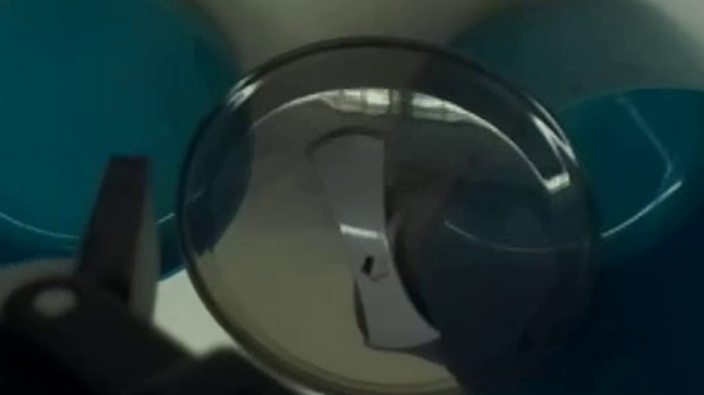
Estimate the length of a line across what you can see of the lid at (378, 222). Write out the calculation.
Physical span ≈ 10.9 cm
Edge pixels: (181, 222), (591, 222)
Span in the image = 591 - 181 = 410 px
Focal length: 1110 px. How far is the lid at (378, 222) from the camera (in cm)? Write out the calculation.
Depth = focal length · physical span / span in the image = 1110 · 10.9 / 410 = 29.5 cm
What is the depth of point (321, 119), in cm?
28.3
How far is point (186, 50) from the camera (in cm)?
34.8
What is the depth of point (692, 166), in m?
0.362
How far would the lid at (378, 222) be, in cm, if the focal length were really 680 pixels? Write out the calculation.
Depth = focal length · physical span / span in the image = 680 · 10.9 / 410 = 18.1 cm
